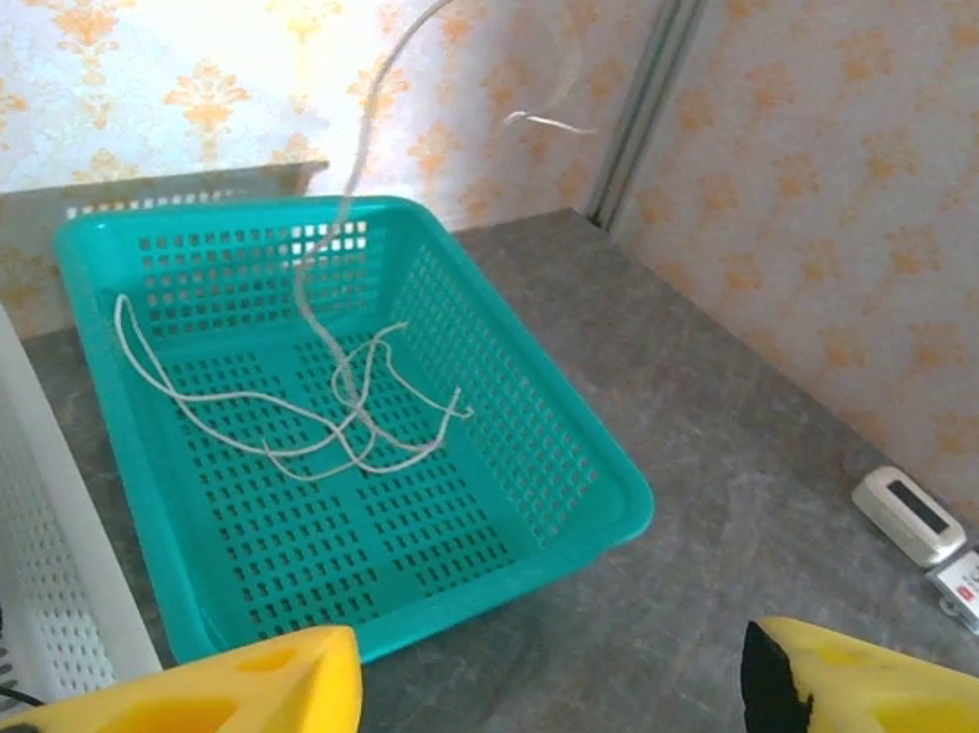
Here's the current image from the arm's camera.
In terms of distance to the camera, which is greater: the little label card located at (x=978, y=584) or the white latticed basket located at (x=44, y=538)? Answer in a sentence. Between the little label card located at (x=978, y=584) and the white latticed basket located at (x=44, y=538), the more distant from the lens is the little label card.
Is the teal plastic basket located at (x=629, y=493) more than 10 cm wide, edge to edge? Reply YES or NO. YES
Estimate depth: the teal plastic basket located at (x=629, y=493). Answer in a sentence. The camera sees the teal plastic basket located at (x=629, y=493) at a depth of 42.3 cm.
